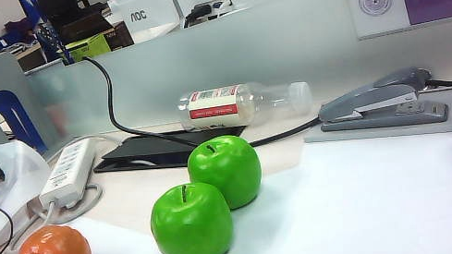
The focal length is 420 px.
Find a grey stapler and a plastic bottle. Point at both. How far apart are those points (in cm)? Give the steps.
Grey stapler: pixel (388, 102), depth ≈ 48.0 cm
Plastic bottle: pixel (246, 103), depth ≈ 61.9 cm
Gap in the image plane ≈ 13.6 cm
Depth gap = 61.9 - 48.0 = 13.9 cm
Distance = √(gap in the image plane² + depth gap²) = √(13.6² + 13.9²) = 19.4 cm
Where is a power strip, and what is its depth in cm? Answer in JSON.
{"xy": [64, 188], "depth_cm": 62.9}
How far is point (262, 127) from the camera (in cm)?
62.6
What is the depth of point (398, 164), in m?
0.428
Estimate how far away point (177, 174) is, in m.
0.607
